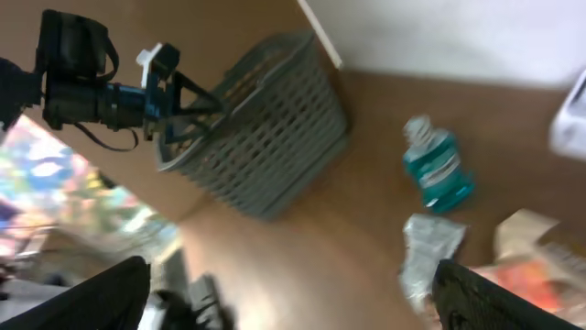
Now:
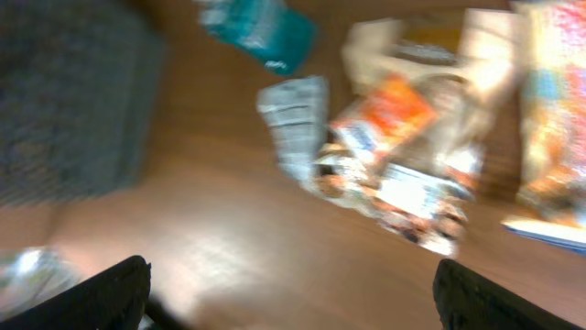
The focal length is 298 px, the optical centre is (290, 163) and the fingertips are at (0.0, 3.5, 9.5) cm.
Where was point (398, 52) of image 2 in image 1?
[550, 249]
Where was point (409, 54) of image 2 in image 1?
[559, 255]
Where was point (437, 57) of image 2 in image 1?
[582, 268]
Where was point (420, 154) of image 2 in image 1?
out of view
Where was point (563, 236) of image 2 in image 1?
out of view
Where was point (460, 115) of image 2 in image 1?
out of view
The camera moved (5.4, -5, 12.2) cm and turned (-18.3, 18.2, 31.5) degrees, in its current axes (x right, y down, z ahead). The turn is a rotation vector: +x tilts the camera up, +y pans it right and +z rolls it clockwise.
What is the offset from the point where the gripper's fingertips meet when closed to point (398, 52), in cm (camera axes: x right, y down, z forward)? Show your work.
Same point in image 1: (550, 249)
Lens distortion: small
Without the rotation = (550, 249) rotated by (18.3, -18.2, -31.5) degrees = (405, 48)
Shift in x = 405 - 398 = 7 px, too small to triangulate
Estimated depth ≈ 28.7 cm
Right of the camera = (x - centre x) × depth / focal length = (398 - 290) × 28.7 / 298 = 10.4 cm
Down from the camera = (y - centre y) × depth / focal length = (52 - 163) × 28.7 / 298 = -10.7 cm
Offset = (right, down, depth) - fingertips = (10.4, -10.7, 28.7) - (0.0, 3.5, 9.5) = (10.4, -14.2, 19.2) cm
Between the fingers? no
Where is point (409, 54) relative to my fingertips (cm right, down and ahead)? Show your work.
Same point in image 1: (559, 255)
Lens distortion: small
Without the rotation = (559, 255) rotated by (18.3, -18.2, -31.5) degrees = (412, 49)
Shift in y = 49 - 54 = -5 px, too small to triangulate
Estimated depth ≈ 28.3 cm
Right of the camera ≈ 11.4 cm
Down from the camera ≈ -10.5 cm
Offset = (right, down, depth) - fingertips = (11.4, -10.5, 28.3) - (0.0, 3.5, 9.5) = (11.4, -14.0, 18.8) cm
Between the fingers? no
